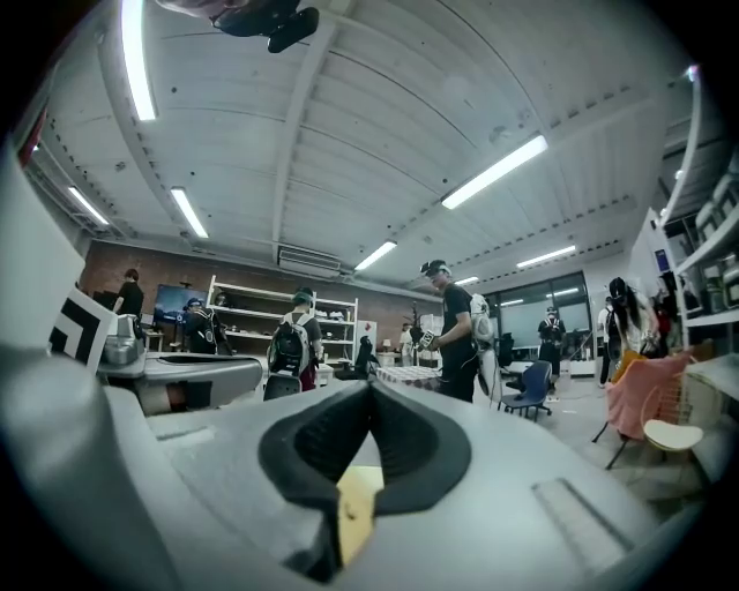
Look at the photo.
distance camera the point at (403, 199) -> Approximately 201.7 centimeters.
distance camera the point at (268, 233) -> Approximately 262.9 centimeters.
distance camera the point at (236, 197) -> Approximately 180.6 centimeters.
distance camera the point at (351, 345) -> Approximately 356.1 centimeters.
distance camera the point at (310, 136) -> Approximately 122.6 centimeters.
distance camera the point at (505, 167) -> Approximately 104.8 centimeters.
